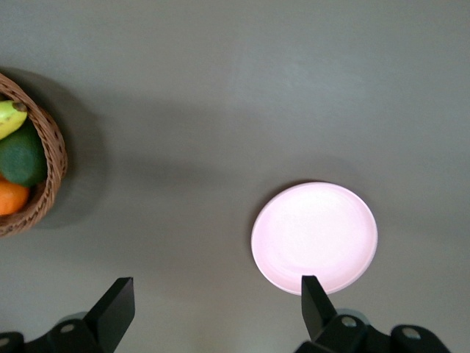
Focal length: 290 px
side-to-side offset of the banana at 13,112 from fingertips
(in cm) 25.1 cm to the left
Teleop check — nudging the hand 8.2 cm forward, would it still be short of the banana at 13,112? Write 1 for yes and 0 for no. 1
The pink plate at 316,229: still ahead of the fingertips after they advance 50 cm in the direction they face? Write 1 for yes and 0 for no. 0
My fingers vs the pink plate at 316,229: how far apart, left to right, in cm? 14.2 cm to the right
